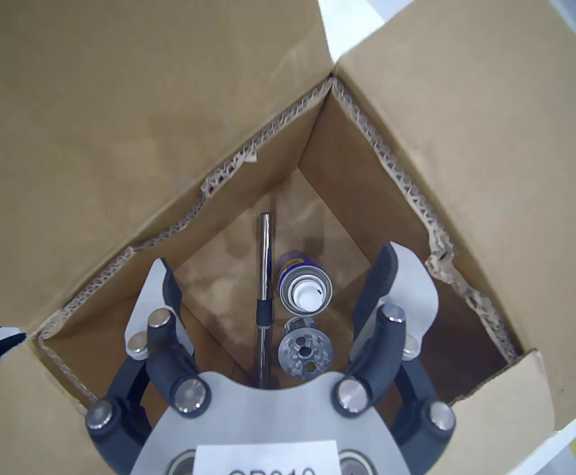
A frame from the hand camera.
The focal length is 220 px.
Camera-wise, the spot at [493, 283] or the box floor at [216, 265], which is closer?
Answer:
the spot at [493, 283]
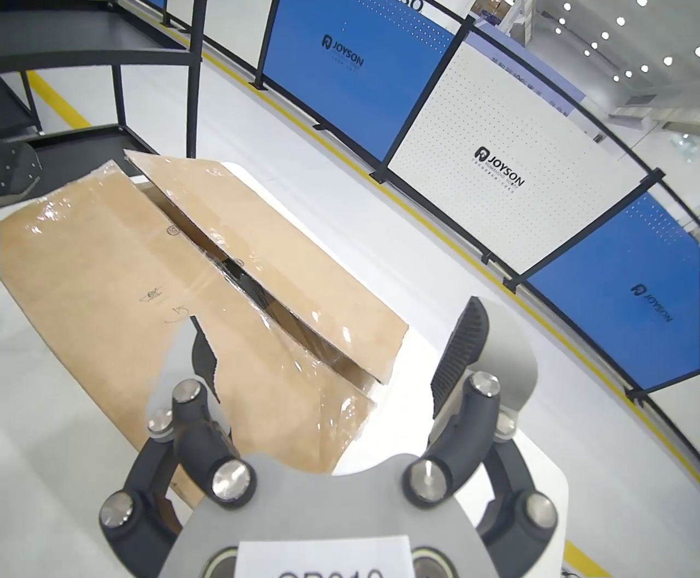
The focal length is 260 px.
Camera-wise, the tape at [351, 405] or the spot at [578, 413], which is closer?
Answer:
the tape at [351, 405]
